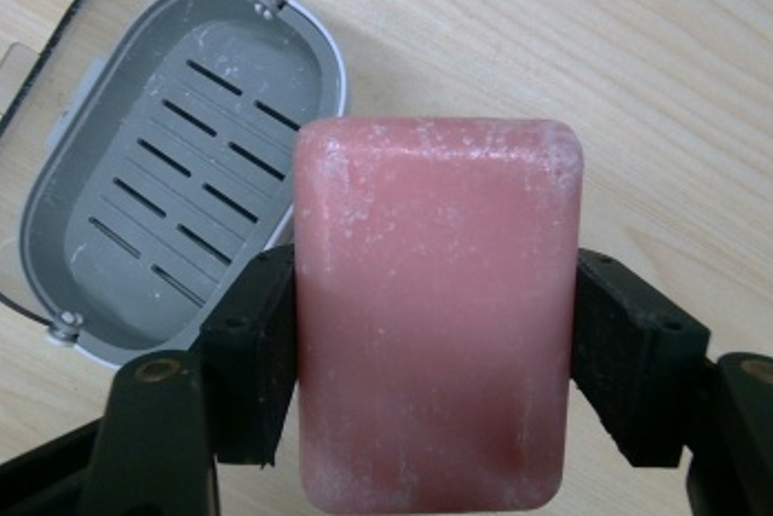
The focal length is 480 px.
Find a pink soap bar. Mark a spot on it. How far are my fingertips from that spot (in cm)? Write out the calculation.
Where the fingertips would meet: pixel (424, 278), depth ≈ 11.2 cm
Pink soap bar: pixel (437, 204), depth ≈ 7.7 cm
Ahead = object depth - fingertip depth = 7.7 - 11.2 = -3.5 cm
Right of the fingertips ≈ -0.1 cm
Down from the fingertips ≈ -1.4 cm
Total distance = sqrt(ahead^2 + right^2 + down^2) = sqrt((-3.5)^2 + (-0.1)^2 + (-1.4)^2) = 3.8 cm
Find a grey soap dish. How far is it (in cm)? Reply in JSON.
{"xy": [127, 195], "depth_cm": 17.0}
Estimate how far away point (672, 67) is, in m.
0.204
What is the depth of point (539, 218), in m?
0.077
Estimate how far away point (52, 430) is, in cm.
20.1
